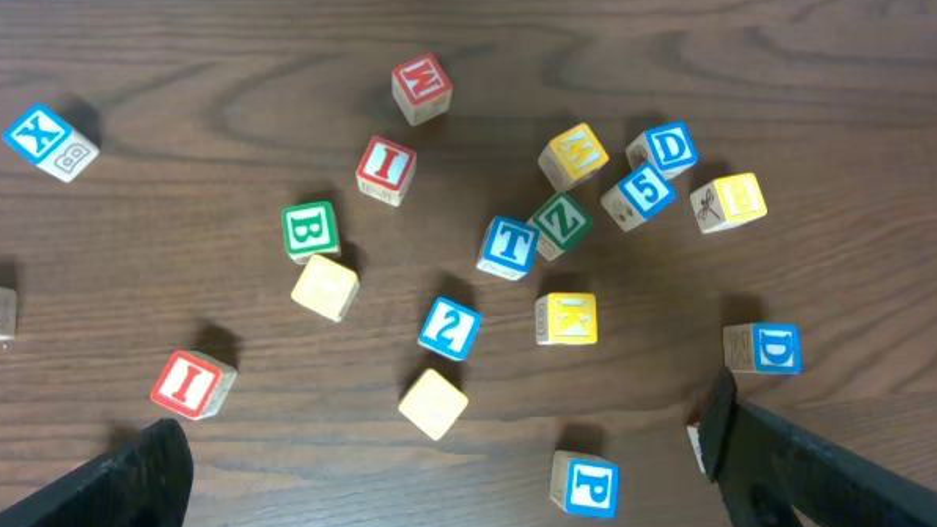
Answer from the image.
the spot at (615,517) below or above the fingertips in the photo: Below
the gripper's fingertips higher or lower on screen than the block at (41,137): Lower
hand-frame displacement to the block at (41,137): Left: 9.5 inches, up: 0.7 inches, forward: 9.3 inches
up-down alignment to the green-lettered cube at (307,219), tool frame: Down: 1.2 inches
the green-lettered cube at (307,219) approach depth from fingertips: 8.7 inches
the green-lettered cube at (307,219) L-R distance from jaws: Left: 3.2 inches
